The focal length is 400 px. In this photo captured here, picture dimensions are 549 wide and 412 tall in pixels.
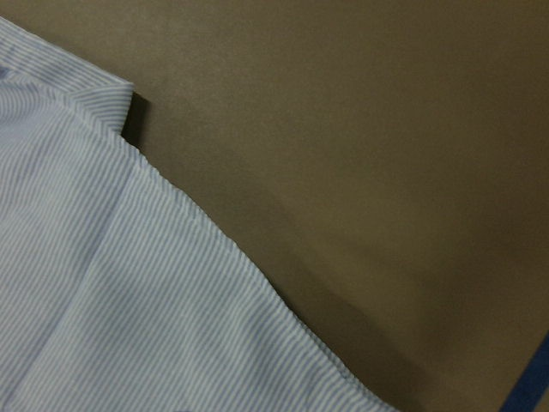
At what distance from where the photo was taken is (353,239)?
0.174m

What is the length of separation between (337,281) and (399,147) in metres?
0.066

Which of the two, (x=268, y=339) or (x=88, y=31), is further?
(x=88, y=31)

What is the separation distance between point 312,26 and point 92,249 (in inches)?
5.96

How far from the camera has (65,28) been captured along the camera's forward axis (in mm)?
221

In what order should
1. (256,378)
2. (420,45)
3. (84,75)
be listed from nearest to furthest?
(256,378) < (420,45) < (84,75)

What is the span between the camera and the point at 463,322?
0.161 metres

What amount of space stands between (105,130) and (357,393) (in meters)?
0.161

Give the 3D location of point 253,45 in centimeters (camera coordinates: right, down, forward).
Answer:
(-1.1, -8.0, 19.9)

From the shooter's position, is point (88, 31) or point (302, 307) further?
point (88, 31)

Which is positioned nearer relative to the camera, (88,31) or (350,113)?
(350,113)

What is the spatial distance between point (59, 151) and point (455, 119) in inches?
7.35

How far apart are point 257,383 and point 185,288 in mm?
51

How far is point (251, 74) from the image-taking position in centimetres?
19.6

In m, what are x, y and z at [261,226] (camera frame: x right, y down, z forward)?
(-0.007, 0.010, 0.184)

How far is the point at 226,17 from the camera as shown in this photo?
204 millimetres

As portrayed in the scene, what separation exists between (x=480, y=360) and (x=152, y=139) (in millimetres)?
178

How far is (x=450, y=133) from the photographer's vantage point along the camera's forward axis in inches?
6.86

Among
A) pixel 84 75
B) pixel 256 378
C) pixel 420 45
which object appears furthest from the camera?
pixel 84 75

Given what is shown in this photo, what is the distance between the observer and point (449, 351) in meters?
0.160

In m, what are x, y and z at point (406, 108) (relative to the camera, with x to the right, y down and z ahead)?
(0.059, -0.044, 0.180)

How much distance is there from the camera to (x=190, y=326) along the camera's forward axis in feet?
0.571

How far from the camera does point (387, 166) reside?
0.580 ft
